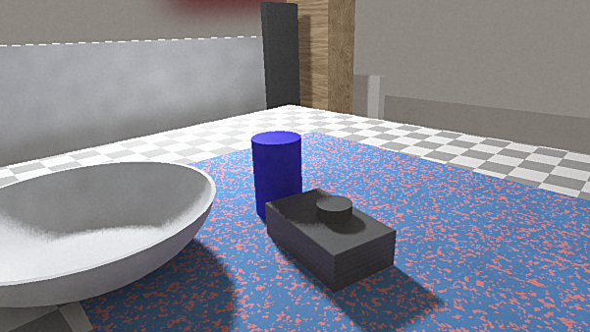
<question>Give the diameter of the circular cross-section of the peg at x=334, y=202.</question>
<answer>Around 26 millimeters</answer>
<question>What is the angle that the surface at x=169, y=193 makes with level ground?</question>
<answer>Around 47 deg</answer>
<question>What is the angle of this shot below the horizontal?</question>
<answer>Around 20 deg</answer>
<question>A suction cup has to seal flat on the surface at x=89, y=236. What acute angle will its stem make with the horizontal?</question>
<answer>Around 89 deg</answer>
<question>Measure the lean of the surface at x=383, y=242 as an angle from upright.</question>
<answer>Around 1 deg</answer>
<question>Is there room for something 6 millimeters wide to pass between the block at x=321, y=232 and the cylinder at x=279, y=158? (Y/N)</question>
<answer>Y</answer>
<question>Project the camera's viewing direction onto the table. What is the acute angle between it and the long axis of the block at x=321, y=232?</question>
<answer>Around 31 deg</answer>
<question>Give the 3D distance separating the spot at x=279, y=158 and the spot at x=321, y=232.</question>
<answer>Around 78 millimeters</answer>
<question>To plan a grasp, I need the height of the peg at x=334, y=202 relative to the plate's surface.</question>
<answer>Around 10 millimeters</answer>
